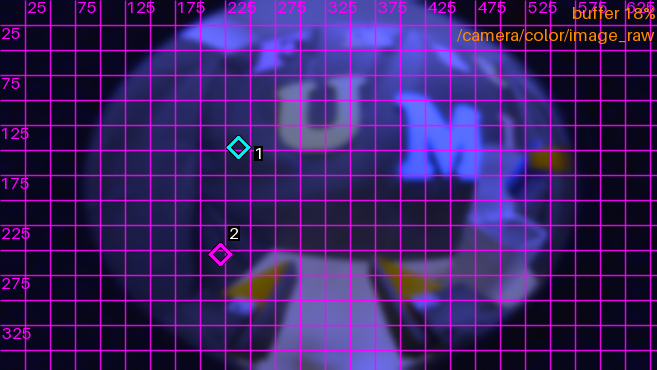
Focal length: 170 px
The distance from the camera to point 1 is 24 in.
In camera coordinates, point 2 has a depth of 29 in.
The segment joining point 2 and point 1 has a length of 27 in.
